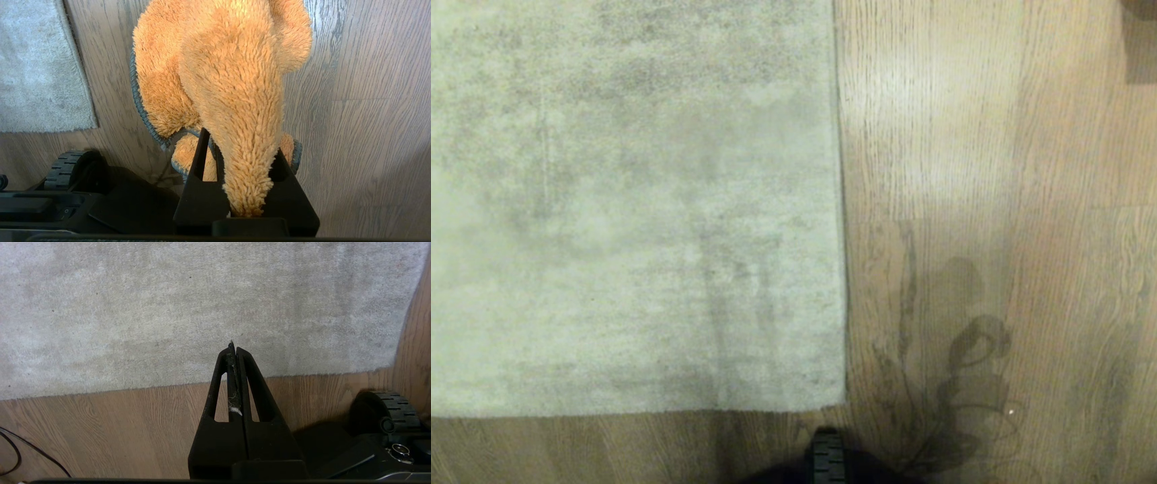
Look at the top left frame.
The surface at (141,183) has a depth from the camera of 22.3 inches.
The surface at (89,46) is at a depth of 17.0 inches.
The surface at (23,85) appears at a camera distance of 18.0 inches.
From the lens, the surface at (372,131) is about 19.4 inches away.
The vector from the surface at (23,85) to the surface at (86,77) has a length of 5.3 inches.
From the viewpoint of this photo, the surface at (86,77) is 18.0 inches away.
From the lens, the surface at (17,76) is about 17.7 inches away.
